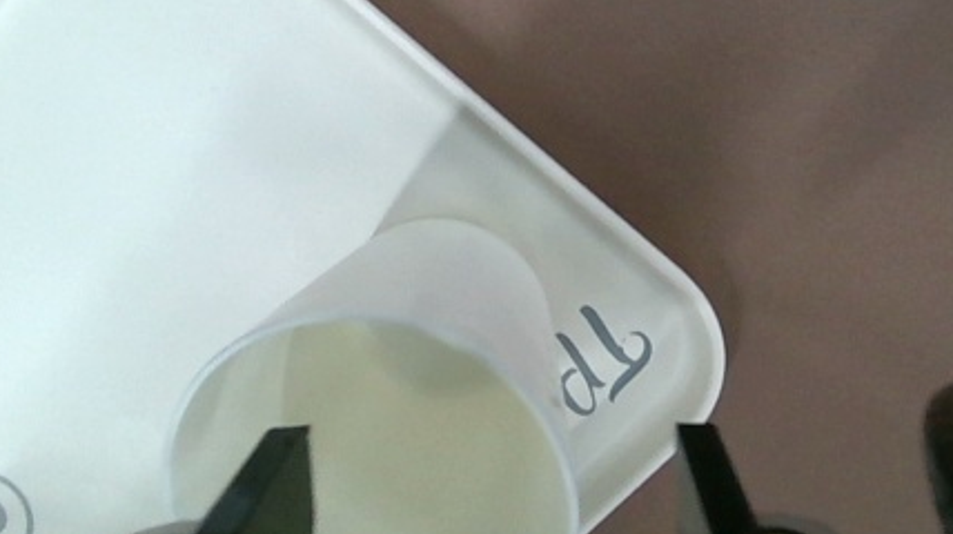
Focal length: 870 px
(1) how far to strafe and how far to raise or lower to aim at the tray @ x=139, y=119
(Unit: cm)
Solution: Left 9.8 centimetres, up 5.8 centimetres
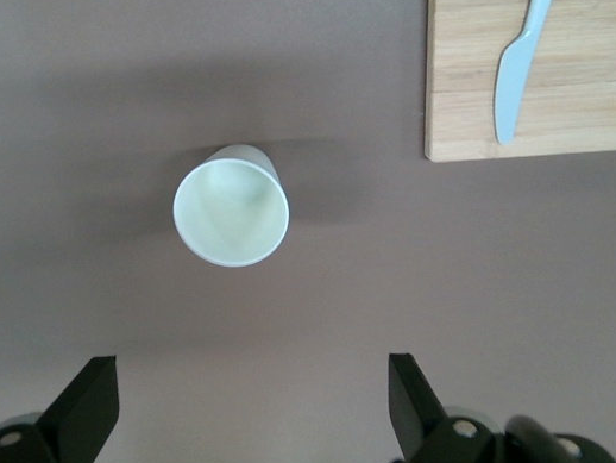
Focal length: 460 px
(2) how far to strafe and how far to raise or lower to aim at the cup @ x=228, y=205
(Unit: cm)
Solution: Left 3.0 centimetres, up 2.8 centimetres
